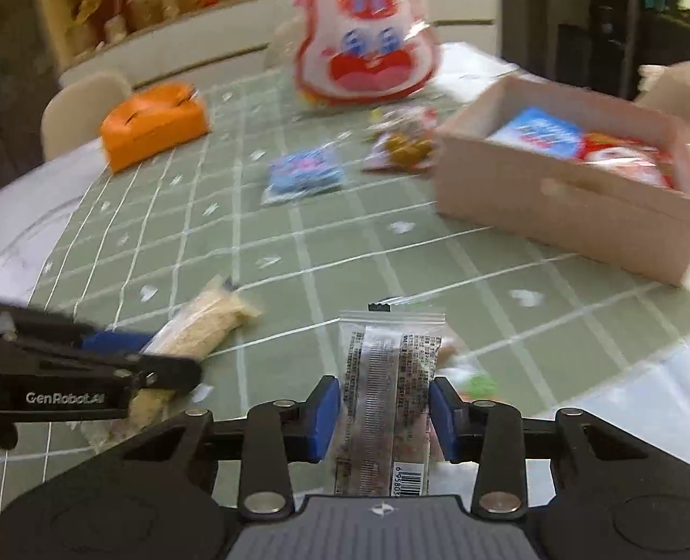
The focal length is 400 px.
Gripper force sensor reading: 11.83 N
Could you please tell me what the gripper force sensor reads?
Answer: The gripper force sensor reads 11.83 N.
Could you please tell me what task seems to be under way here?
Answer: Packaged items on a table seem to be getting picked up, perhaps to be tidied into the open box.
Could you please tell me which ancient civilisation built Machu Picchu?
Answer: The Inca
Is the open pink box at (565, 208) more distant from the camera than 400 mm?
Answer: No
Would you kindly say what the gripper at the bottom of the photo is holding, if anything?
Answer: It is holding a clear plastic packet with printed text and a barcode between its blue-tipped jaws.
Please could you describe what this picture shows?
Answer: Black grippers with blue tips are handling packets over a table with a green checked cloth, where there are also other colourful packets, an orange item and an open pink box.
